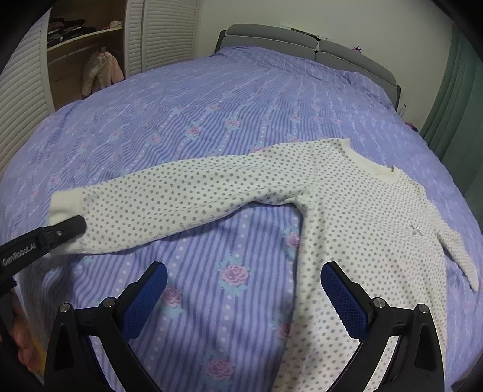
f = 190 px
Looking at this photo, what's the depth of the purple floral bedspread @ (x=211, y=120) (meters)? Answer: 0.294 meters.
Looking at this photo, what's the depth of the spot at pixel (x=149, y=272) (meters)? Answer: 0.090 meters.
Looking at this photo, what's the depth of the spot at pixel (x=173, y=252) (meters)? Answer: 0.158 meters.
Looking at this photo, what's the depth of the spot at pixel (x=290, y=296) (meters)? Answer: 0.143 meters.
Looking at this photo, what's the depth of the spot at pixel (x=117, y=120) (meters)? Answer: 0.298 meters.
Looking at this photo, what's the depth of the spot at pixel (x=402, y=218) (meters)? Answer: 0.197 meters.
